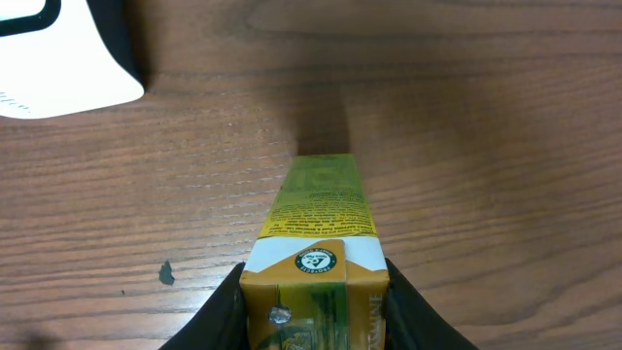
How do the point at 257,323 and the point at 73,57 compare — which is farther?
the point at 73,57

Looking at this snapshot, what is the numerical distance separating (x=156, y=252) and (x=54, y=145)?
0.099 metres

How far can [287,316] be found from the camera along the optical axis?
0.069 metres

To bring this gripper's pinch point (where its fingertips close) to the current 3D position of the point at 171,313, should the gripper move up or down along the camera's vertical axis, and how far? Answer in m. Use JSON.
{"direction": "down", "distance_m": 0.061}

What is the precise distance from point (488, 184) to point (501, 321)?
100 mm

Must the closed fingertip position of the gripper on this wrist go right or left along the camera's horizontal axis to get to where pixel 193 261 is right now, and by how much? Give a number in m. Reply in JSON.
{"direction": "left", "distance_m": 0.078}

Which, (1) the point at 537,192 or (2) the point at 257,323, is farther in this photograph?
(1) the point at 537,192

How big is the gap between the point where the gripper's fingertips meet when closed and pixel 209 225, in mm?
138

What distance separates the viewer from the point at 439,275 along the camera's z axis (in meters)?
0.223

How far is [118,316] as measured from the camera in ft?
0.698

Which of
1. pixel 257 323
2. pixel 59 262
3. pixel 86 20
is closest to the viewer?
pixel 257 323

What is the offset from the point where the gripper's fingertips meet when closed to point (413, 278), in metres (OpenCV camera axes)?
(0.075, 0.039, 0.127)

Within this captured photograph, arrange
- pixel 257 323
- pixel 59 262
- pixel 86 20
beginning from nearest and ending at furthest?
pixel 257 323 → pixel 86 20 → pixel 59 262

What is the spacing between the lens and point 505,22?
0.223 metres

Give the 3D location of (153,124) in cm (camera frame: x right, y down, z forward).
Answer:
(-10.5, -3.3, 21.2)

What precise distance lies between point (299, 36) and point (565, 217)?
0.230m

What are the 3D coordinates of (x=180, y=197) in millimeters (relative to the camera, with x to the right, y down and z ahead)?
(-87, 17, 214)

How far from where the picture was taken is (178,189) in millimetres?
214

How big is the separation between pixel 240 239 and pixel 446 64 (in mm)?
189

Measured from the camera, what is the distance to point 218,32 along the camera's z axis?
0.213 m

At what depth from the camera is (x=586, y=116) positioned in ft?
0.744

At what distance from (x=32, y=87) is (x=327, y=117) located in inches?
6.56

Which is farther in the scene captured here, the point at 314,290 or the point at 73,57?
the point at 73,57

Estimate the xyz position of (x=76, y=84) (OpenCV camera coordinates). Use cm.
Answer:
(-12.6, -4.9, 17.0)

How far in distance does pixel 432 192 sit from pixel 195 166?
16.5cm

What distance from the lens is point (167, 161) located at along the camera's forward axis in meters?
0.213

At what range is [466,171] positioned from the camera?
8.78 inches
